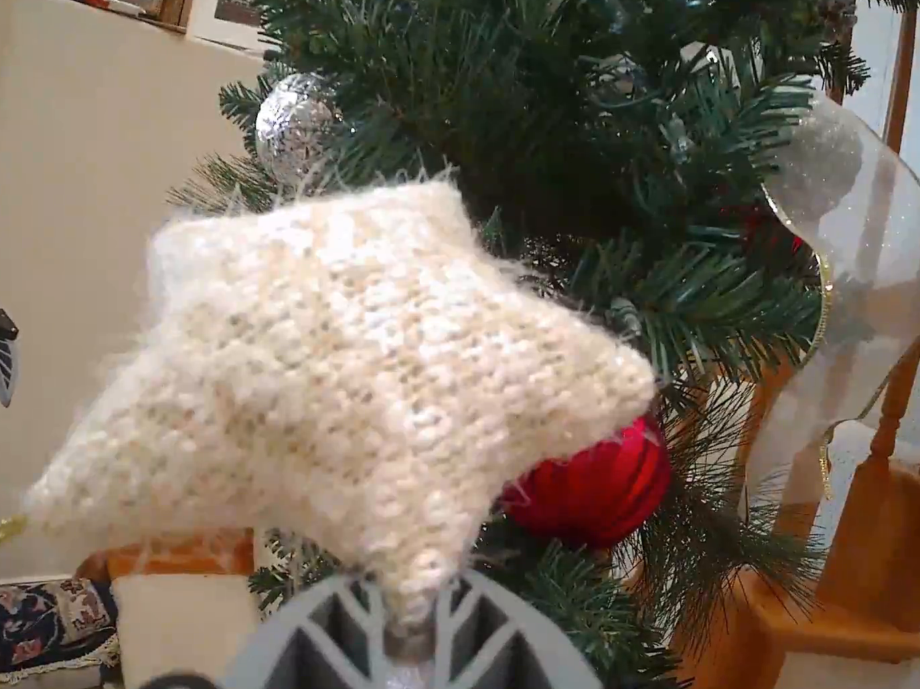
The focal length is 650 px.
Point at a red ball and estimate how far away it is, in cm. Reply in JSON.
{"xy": [594, 497], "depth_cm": 25.3}
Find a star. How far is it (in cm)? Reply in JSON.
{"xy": [343, 377], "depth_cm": 11.7}
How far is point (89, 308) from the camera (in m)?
1.476
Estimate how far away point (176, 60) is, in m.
1.436
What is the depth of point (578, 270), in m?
0.278
